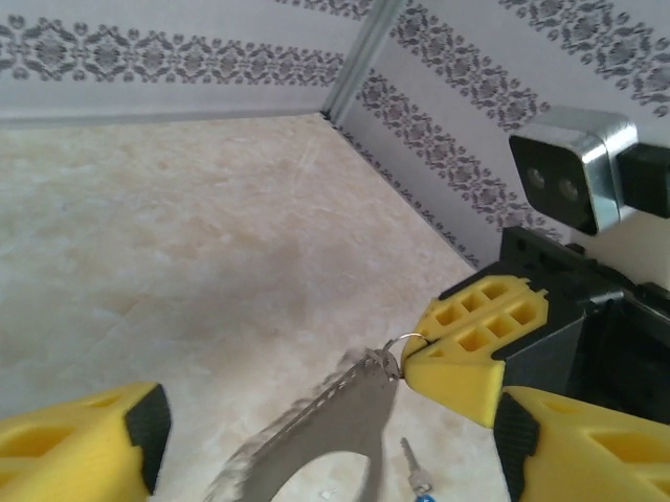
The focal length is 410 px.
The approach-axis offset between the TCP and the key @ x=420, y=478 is 0.183 meters.
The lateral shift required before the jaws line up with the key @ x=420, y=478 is 0.084 meters to the right.
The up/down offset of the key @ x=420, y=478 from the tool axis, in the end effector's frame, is 0.285 meters down.
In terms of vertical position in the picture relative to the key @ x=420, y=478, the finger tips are further up.
